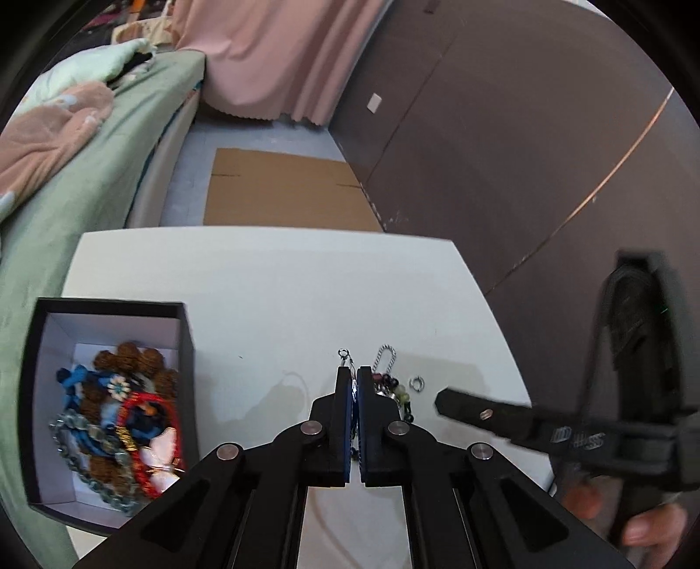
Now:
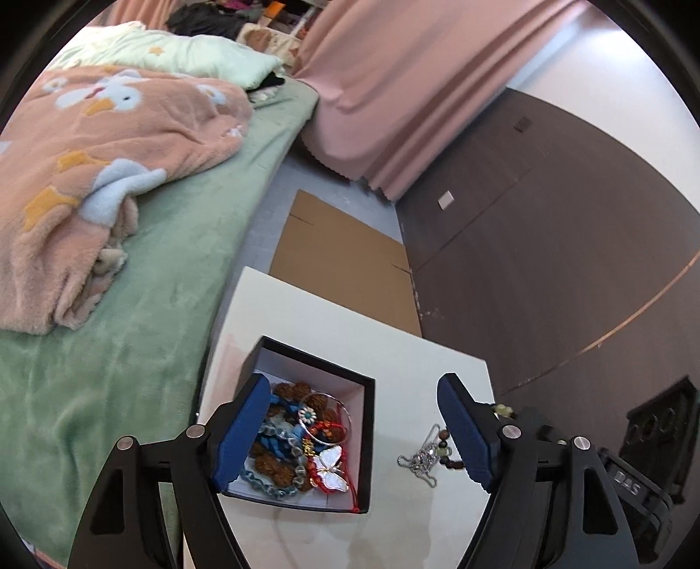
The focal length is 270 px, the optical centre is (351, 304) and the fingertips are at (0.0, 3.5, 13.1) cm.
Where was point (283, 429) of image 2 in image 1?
[81, 416]
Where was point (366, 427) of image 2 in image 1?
[186, 386]
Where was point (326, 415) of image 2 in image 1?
[160, 381]
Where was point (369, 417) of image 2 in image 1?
[186, 368]
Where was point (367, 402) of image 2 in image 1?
[182, 343]
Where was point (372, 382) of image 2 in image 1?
[181, 308]
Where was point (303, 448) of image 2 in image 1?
[118, 440]
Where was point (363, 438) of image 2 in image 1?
[179, 409]
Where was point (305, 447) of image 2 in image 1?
[121, 439]
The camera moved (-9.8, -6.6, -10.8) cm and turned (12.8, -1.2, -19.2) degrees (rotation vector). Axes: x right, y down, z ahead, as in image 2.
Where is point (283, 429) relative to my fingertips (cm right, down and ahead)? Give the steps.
Same point in image 1: (81, 416)
Lens distortion: too large to triangulate
Estimated depth ≈ 17.4 cm
Right of the camera ≈ -4.9 cm
Down from the camera ≈ 8.9 cm
Offset = (right, down, depth) − fingertips = (-4.9, 8.9, 17.4) − (0.0, 3.5, 13.1) = (-4.9, 5.4, 4.3) cm
Between the fingers? no
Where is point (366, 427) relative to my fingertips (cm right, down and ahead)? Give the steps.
Same point in image 1: (186, 386)
Lens distortion: too large to triangulate
Estimated depth ≈ 19.7 cm
Right of the camera ≈ 1.2 cm
Down from the camera ≈ 9.7 cm
Offset = (right, down, depth) − fingertips = (1.2, 9.7, 19.7) − (0.0, 3.5, 13.1) = (1.2, 6.2, 6.6) cm
Between the fingers? no
